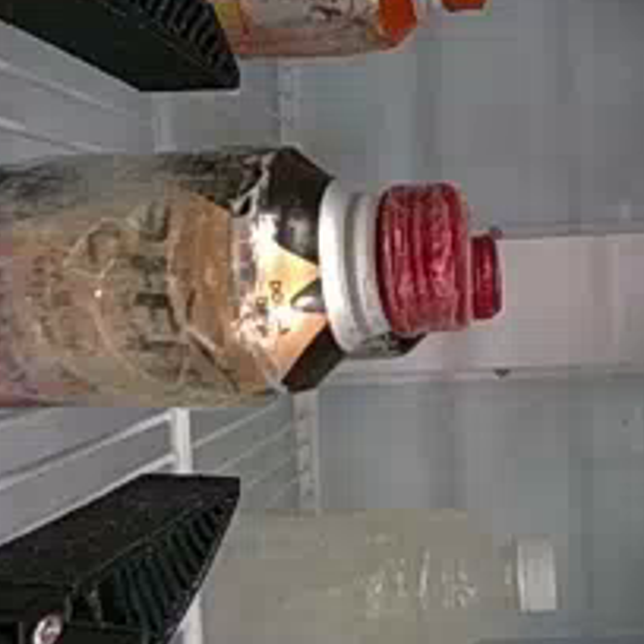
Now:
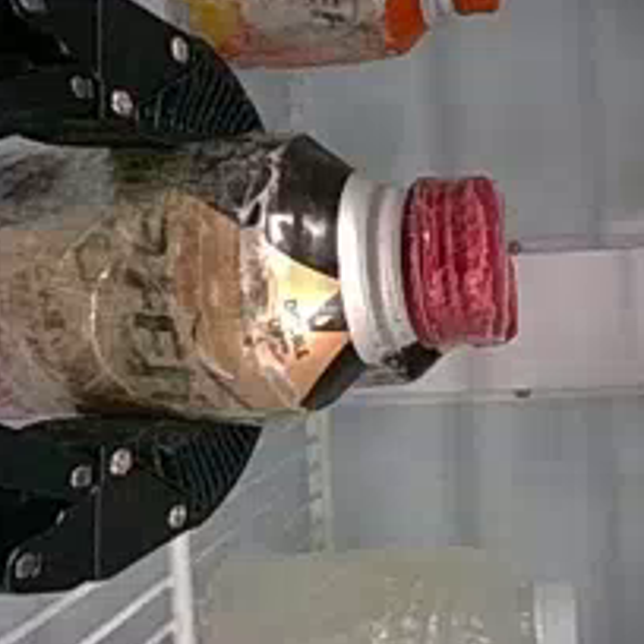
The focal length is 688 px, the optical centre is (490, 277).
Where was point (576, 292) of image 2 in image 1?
[553, 274]
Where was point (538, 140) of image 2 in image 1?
[518, 130]
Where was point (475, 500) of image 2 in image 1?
[457, 473]
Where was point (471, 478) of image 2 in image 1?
[454, 452]
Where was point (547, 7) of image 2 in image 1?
[527, 3]
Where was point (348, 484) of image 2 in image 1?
[335, 459]
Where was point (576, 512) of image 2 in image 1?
[553, 484]
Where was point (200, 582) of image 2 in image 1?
hidden
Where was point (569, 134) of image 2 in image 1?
[548, 124]
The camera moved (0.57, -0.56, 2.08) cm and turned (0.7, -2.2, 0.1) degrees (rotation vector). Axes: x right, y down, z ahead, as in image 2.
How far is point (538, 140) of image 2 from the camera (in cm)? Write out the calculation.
In image 1: (518, 130)
Lens distortion: small
Corrected for the turn = (518, 130) rotated by (-0.7, 2.2, -0.1) degrees = (544, 138)
Parallax in x = 544 - 538 = 6 px, too small to triangulate
Depth by eye ≈ 43.2 cm
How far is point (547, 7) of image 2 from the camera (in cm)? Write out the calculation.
In image 1: (527, 3)
Lens distortion: small
Corrected for the turn = (527, 3) rotated by (-0.7, 2.2, -0.1) degrees = (553, 12)
Parallax in x = 553 - 547 = 6 px, too small to triangulate
Depth by eye ≈ 42.7 cm
